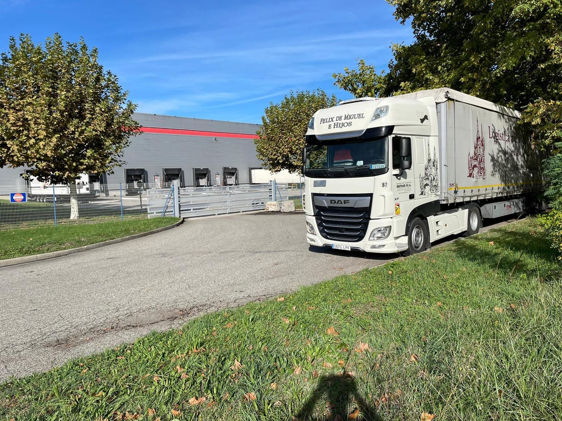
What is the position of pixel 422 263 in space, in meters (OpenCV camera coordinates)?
(2.56, 0.96, 7.00)

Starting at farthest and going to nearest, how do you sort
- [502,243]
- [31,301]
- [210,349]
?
[502,243] → [31,301] → [210,349]

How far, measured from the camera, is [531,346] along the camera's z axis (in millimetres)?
3393

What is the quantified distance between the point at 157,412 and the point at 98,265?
22.6ft

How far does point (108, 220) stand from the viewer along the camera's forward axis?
17.8m

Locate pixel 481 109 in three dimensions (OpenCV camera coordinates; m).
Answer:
(5.55, -2.80, 10.74)

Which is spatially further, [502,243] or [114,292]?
[502,243]

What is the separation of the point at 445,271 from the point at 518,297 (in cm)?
167

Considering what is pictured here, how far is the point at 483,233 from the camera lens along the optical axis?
1056 centimetres

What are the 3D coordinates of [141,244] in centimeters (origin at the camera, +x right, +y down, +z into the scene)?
(-425, 106, 1183)

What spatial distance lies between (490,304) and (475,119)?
736cm

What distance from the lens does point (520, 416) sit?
255 centimetres

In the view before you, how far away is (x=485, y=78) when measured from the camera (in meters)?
13.5

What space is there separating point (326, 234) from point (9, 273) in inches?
276

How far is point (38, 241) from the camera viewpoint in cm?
1198

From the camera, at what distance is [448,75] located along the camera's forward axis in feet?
48.4

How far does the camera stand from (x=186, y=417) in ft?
9.28

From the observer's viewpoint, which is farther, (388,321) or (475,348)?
(388,321)

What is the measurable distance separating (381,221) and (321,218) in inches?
56.6

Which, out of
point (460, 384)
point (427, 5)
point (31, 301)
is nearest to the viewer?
point (460, 384)

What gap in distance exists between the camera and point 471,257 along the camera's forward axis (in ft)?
24.1

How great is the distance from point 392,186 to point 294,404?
5.58 m

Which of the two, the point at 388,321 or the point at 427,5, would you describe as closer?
the point at 388,321
